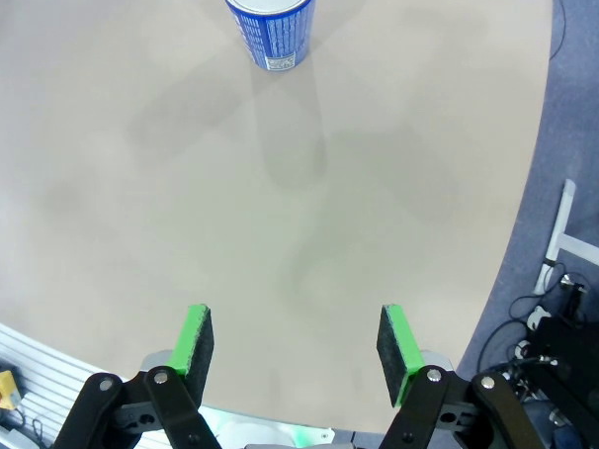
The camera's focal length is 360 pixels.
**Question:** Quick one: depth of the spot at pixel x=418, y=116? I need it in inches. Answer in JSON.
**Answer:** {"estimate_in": 11.9}

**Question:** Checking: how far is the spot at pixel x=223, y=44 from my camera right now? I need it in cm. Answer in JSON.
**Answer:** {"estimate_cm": 28.3}

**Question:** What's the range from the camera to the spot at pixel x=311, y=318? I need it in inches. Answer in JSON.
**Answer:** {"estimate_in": 13.2}

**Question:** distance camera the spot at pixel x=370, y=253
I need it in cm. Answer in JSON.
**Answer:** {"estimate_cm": 32.6}

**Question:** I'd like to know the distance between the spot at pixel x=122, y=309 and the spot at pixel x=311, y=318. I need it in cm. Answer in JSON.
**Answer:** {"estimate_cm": 19.3}

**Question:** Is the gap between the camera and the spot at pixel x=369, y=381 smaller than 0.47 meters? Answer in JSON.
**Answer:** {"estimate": true}

